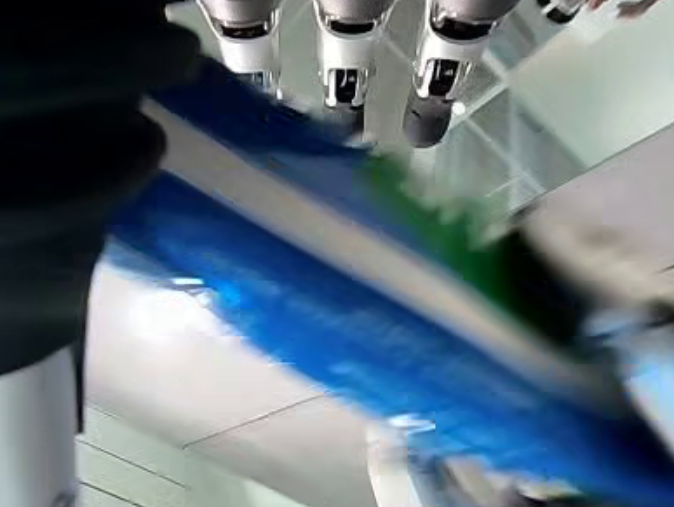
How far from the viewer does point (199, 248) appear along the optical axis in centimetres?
11.5

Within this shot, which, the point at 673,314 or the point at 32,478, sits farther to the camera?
the point at 673,314

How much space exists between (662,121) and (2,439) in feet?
2.315

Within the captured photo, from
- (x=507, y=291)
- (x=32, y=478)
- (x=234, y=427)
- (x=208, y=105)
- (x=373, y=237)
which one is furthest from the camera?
(x=234, y=427)

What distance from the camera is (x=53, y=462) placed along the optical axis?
0.265 feet

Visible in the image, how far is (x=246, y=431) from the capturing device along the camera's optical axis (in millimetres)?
1155

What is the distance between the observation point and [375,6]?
0.163 m

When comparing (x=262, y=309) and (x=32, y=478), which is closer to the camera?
(x=32, y=478)

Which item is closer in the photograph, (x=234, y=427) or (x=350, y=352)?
(x=350, y=352)

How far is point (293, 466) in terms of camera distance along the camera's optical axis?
48.11 inches

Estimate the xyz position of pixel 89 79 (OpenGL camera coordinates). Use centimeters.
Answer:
(-2.7, 1.9, -6.0)

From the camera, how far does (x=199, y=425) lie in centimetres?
118.1

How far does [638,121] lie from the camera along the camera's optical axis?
0.633 metres

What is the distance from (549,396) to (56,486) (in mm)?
122

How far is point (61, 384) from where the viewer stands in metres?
0.074

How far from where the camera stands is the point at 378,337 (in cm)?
13.1

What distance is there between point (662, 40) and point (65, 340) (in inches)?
25.56

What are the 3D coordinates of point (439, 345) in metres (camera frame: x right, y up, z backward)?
(0.025, -0.023, -0.137)

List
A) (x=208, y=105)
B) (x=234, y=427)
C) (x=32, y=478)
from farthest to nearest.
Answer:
1. (x=234, y=427)
2. (x=208, y=105)
3. (x=32, y=478)

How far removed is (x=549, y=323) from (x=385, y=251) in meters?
0.061

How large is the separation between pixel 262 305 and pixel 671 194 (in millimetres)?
704

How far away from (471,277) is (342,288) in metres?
0.041

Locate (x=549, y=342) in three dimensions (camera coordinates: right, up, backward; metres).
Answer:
(0.059, -0.025, -0.159)
